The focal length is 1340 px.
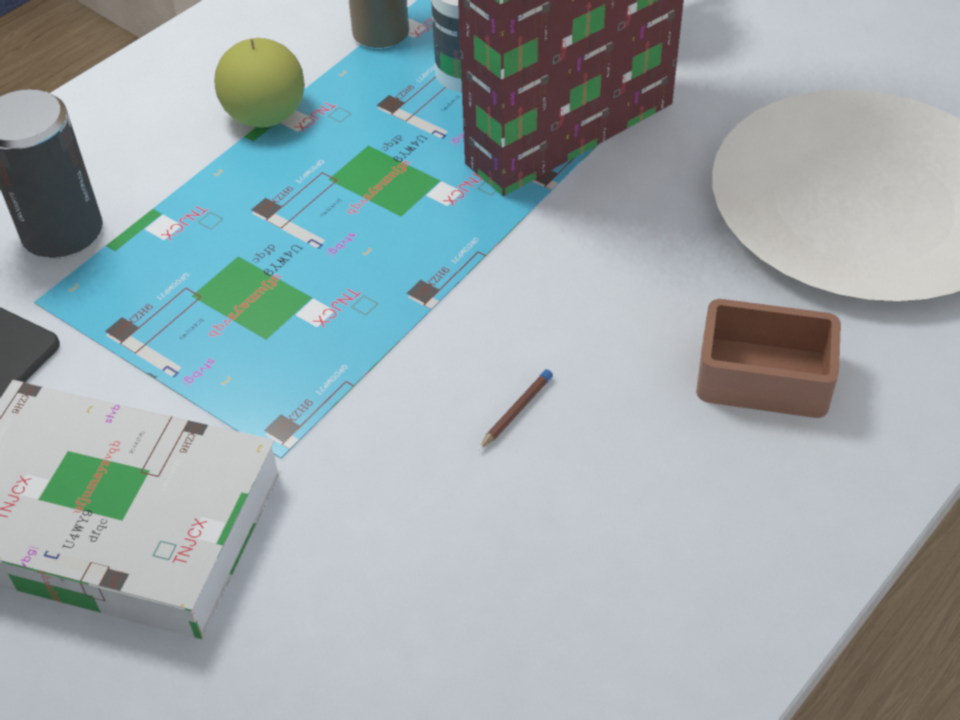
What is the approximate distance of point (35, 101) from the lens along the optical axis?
1003 millimetres

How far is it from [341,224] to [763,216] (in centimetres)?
33.7

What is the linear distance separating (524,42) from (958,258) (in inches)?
14.60

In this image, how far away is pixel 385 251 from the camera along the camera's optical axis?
1.062 metres

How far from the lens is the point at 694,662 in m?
0.827

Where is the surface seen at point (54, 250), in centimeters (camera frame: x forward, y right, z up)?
(105.5, -33.4, 8.6)

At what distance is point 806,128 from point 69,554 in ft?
2.246

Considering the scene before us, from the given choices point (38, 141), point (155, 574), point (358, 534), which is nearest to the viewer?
point (155, 574)

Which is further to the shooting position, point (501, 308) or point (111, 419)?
point (501, 308)

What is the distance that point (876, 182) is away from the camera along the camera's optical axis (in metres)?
1.098

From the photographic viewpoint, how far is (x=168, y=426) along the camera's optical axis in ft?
2.987

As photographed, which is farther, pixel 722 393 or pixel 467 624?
pixel 722 393

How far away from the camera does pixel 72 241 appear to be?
105.4 cm

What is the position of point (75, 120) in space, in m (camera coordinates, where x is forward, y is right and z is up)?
(1.178, -0.355, 0.210)

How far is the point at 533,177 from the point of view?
1109 mm

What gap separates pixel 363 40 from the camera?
1.223 meters

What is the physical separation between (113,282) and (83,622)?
0.982ft

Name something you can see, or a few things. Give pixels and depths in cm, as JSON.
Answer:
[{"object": "plate", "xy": [848, 192], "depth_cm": 109.1}, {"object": "tray", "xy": [770, 348], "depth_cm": 98.6}]
